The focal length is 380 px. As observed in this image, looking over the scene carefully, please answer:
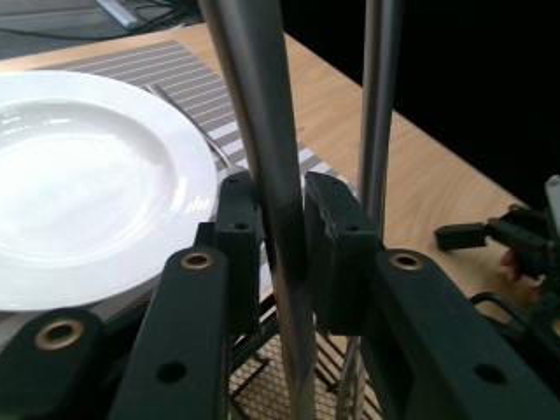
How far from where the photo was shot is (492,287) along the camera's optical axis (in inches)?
13.74

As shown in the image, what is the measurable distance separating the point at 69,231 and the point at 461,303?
0.25 meters

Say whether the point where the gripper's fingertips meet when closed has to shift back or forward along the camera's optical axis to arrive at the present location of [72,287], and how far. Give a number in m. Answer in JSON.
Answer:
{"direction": "forward", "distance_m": 0.085}

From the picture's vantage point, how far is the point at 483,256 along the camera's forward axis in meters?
0.37

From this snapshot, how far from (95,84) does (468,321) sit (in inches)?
12.94

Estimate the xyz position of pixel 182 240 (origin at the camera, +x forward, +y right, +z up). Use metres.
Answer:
(0.236, -0.062, -0.019)

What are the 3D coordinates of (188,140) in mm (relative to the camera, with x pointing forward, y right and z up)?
(298, -74, 55)

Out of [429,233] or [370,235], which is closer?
[370,235]

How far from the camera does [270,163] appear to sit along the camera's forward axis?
0.09 meters

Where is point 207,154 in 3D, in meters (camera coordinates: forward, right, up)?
(0.291, -0.057, 0.043)

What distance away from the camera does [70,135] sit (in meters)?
0.29

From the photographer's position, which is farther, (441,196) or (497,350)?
(441,196)

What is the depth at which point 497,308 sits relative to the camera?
11.98 inches

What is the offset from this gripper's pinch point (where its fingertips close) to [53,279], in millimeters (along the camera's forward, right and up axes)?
(88, -129, -32)

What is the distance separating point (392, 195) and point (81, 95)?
0.984 ft

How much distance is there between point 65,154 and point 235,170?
0.14m

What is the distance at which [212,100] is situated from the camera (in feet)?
1.30

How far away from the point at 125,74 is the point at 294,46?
255 millimetres

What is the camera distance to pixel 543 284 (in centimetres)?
27.5

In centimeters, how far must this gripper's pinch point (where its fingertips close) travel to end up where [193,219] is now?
15.1

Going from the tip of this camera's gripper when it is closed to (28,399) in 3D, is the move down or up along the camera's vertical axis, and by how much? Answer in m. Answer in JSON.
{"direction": "down", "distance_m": 0.018}

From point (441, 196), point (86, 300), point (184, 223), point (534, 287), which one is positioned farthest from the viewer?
point (441, 196)

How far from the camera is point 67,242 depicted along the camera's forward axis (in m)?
0.24

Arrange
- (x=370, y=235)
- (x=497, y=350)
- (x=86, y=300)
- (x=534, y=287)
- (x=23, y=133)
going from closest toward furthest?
(x=497, y=350)
(x=370, y=235)
(x=86, y=300)
(x=23, y=133)
(x=534, y=287)

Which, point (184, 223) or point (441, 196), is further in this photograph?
point (441, 196)

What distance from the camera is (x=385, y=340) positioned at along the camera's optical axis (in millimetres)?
76

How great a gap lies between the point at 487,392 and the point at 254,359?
20.3cm
